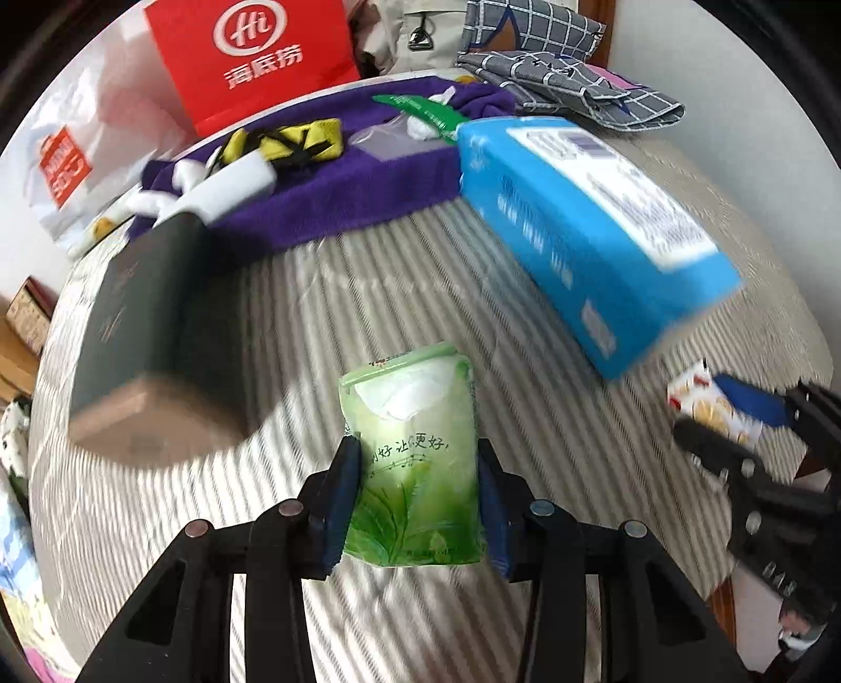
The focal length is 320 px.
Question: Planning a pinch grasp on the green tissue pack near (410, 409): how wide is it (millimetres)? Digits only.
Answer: 35

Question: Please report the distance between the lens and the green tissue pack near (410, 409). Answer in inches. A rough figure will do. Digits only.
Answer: 4

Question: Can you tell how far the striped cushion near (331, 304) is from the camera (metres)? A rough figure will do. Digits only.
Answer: 0.16

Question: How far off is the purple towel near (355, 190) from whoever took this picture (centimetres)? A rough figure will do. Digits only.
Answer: 16

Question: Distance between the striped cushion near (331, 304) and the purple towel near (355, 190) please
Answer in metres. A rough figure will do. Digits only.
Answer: 0.07

